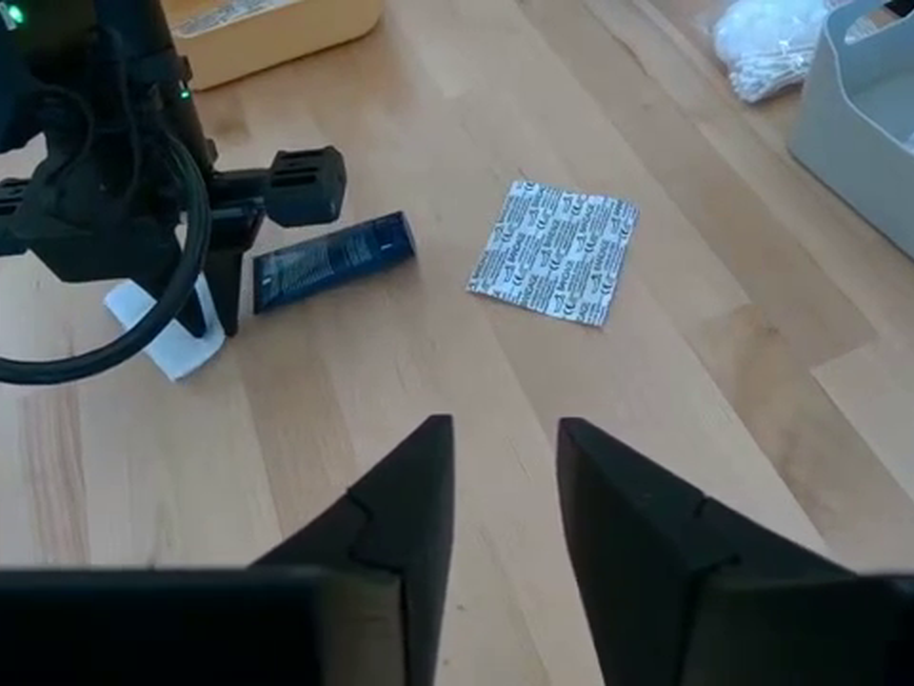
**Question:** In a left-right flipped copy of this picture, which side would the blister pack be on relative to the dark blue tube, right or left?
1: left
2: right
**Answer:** 1

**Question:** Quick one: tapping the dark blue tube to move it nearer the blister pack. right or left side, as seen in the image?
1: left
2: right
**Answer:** 1

